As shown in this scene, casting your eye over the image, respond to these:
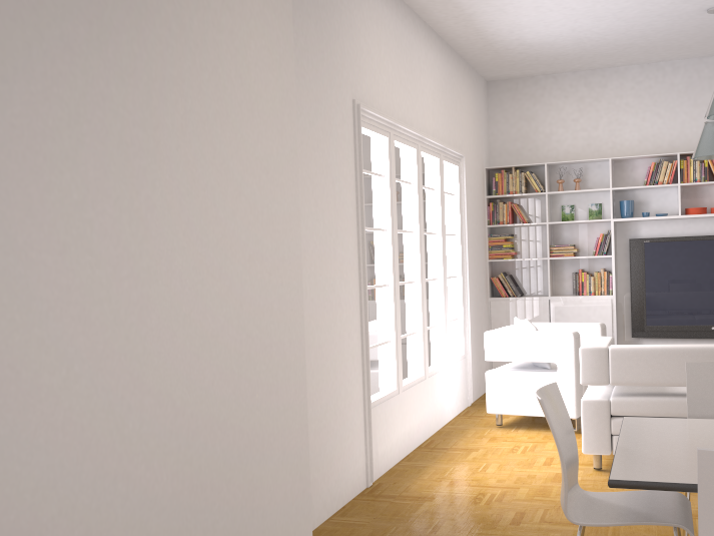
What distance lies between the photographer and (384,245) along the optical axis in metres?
6.50

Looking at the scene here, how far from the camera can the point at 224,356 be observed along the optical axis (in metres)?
3.56

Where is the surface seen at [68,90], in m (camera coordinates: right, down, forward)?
(-0.87, -0.54, 2.65)

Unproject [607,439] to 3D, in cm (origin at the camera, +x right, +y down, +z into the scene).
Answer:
(167, 115, 601)

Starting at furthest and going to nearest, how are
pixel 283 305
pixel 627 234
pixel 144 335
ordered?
1. pixel 627 234
2. pixel 283 305
3. pixel 144 335

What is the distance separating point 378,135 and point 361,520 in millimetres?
2744

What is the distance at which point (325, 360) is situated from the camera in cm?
516

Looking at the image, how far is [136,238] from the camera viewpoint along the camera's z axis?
297 centimetres

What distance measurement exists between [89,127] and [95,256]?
40 centimetres

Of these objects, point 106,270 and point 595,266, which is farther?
point 595,266

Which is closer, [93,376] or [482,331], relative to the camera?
[93,376]

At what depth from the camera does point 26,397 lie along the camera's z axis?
7.91 feet

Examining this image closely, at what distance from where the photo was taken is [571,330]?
827cm

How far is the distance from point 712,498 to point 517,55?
23.7 feet

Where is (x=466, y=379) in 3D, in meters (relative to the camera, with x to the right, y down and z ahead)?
(1.08, 1.10, 8.84)

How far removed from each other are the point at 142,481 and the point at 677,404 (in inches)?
159

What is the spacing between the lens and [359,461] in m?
5.66

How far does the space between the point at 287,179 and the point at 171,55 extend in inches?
43.9

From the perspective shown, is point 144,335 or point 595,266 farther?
point 595,266

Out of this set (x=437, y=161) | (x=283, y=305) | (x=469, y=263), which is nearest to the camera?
(x=283, y=305)

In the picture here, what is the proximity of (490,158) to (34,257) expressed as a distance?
8427 millimetres

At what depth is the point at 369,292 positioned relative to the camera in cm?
613

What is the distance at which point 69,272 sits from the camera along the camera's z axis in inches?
103
